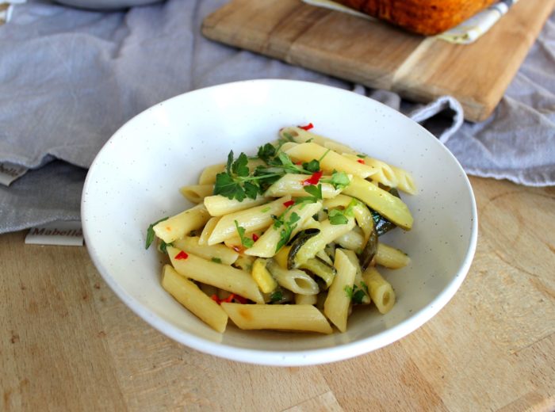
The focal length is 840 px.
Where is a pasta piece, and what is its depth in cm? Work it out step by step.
Pixel: (277, 317)
Edge pixels: (222, 307), (329, 324)
Size in the image = √((329 − 222)² + (324 − 307)²) = 108 px
Physical size ≈ 5.3 cm
Depth = focal length × physical size ÷ size in the image = 840 × 5.3 ÷ 108 = 41.2 cm
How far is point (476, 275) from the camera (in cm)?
48.6
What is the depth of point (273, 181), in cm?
45.0
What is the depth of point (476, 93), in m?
0.596
